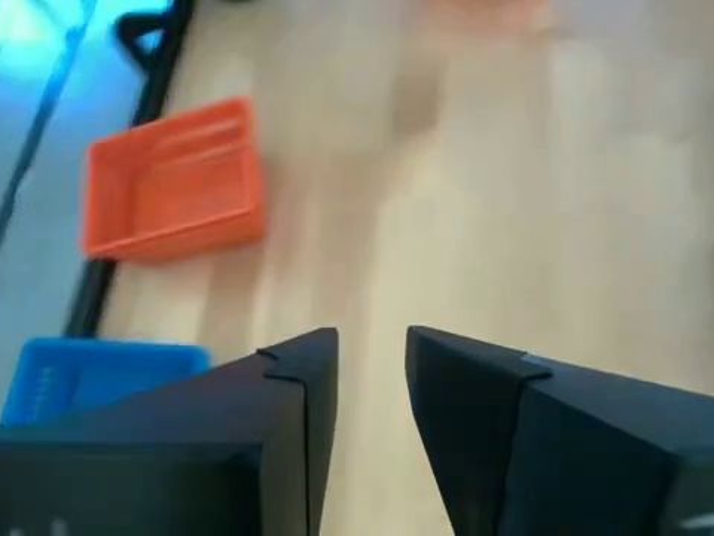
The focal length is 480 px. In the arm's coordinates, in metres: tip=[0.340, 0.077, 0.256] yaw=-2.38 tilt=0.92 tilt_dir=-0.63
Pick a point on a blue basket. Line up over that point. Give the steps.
Blue basket: at (78, 372)
Spot straight below the gripper: (432, 493)
Gap right in the image ≈ -0.271 m
Gap up in the image ≈ 0.095 m
Image right, in the arm's axes = (cos(yaw), sin(yaw)) = (cos(-2.38), sin(-2.38)) = (-0.724, -0.690)
Image up, in the arm's axes = (-sin(yaw), cos(yaw)) = (0.690, -0.724)
Move = gap right * image right + gap up * image up = -0.271 * (-0.724, -0.690) + 0.095 * (0.690, -0.724) = (0.262, 0.118) m
Target = tip + move = (0.340, 0.077) + (0.262, 0.118) = (0.602, 0.195) m
Length of the move = sqrt(0.262^2 + 0.118^2) = 0.287 m
Already lined up (within 0.02 m)? 0.287 >= 0.02, so no
